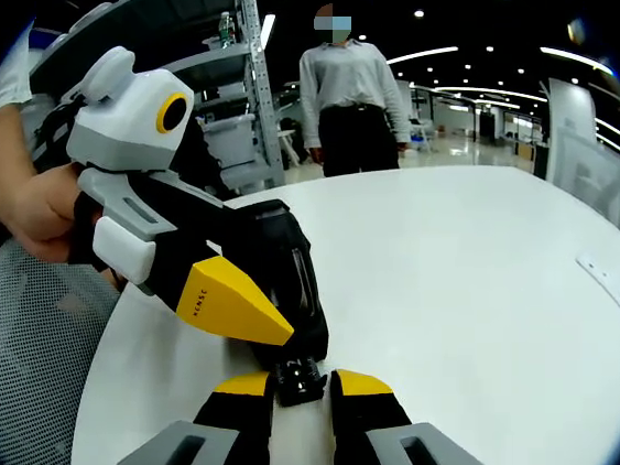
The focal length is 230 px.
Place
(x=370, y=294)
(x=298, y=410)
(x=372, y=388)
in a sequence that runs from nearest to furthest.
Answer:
1. (x=372, y=388)
2. (x=298, y=410)
3. (x=370, y=294)

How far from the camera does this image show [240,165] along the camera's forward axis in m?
1.26

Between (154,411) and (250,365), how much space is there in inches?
2.96

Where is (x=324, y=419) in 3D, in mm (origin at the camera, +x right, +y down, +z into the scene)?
(8, 95, 92)

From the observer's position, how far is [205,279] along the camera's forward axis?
0.09m

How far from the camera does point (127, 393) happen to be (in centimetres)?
9.4

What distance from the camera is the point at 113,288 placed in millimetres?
230

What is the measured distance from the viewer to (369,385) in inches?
3.11

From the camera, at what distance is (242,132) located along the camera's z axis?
1186 mm

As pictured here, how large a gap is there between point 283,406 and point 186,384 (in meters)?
0.07

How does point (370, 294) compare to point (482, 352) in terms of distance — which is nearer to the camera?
point (482, 352)

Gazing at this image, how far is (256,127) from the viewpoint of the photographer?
3.905 feet

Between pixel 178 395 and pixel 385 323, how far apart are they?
146 millimetres

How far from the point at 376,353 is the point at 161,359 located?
14.9 centimetres

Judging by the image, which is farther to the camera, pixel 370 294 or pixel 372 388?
pixel 370 294

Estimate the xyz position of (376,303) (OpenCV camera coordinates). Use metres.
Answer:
(0.050, 0.052, 0.164)

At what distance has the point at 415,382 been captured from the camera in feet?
0.33

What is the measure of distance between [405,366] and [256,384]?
8.7cm

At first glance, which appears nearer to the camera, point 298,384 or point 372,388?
point 372,388

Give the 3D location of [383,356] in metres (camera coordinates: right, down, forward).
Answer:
(0.046, 0.075, 0.123)

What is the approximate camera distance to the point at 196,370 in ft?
0.39

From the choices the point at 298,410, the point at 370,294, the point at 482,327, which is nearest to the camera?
the point at 298,410

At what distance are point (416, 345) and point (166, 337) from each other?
0.591ft
